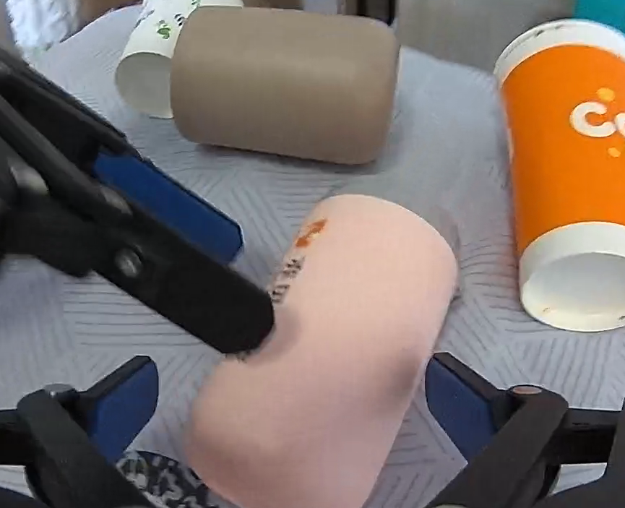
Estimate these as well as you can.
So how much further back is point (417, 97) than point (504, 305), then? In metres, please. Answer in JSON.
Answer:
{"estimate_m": 0.098}
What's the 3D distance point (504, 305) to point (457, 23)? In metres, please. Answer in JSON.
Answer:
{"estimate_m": 0.821}
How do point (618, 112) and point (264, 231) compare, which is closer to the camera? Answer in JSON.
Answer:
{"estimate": "point (618, 112)"}
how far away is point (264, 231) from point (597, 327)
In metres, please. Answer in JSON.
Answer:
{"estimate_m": 0.159}
